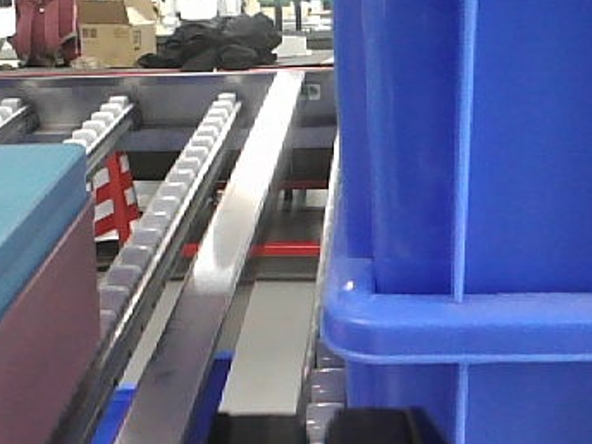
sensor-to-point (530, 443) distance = 0.278m
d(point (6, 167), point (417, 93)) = 0.322m
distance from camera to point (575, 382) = 0.266m
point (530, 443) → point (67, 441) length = 0.284m
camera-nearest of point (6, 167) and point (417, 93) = Point (417, 93)
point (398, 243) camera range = 0.260m
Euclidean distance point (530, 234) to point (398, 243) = 0.039m
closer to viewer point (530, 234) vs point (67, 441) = Point (530, 234)
